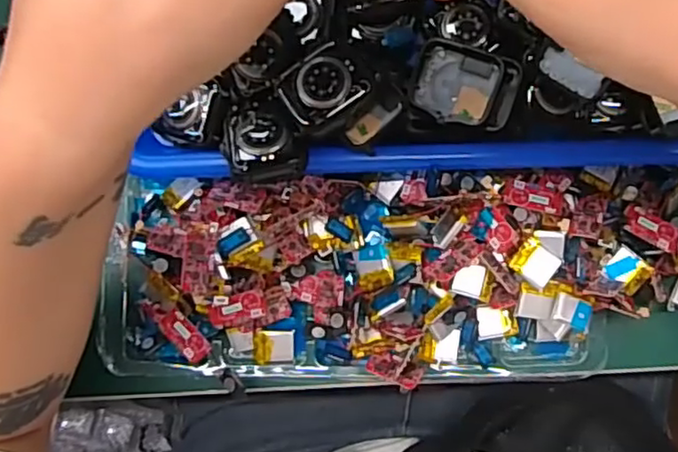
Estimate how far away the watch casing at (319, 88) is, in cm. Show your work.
Endpoints: (290, 115), (366, 61)
Physical size ≈ 4.3 cm
Size in the image = √((366 - 290)² + (115 - 61)²) = 93 px
Focal length ≈ 640 px
Distance from the camera = focal length · physical size / size in the image = 640 · 4.3 / 93 = 29.6 cm
